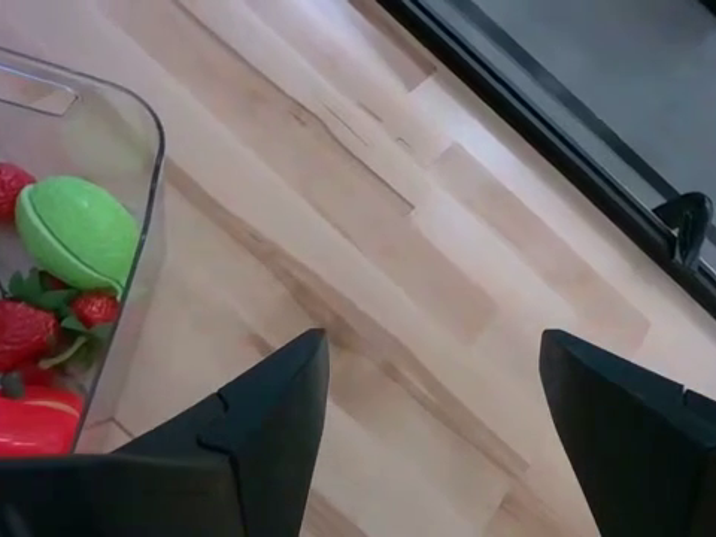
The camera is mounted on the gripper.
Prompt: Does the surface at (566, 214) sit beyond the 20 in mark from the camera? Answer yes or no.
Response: No

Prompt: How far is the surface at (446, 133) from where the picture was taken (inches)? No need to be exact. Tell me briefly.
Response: It's roughly 15 in from the lens.

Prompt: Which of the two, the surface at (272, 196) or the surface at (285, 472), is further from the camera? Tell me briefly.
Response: The surface at (272, 196) is the more distant one.

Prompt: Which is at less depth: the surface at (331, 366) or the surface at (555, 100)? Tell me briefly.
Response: The nearer one is the surface at (331, 366).

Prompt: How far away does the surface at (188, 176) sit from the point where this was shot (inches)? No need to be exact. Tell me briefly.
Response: I'd estimate 13 in.

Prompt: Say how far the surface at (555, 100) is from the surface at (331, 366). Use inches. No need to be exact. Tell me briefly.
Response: 65 in

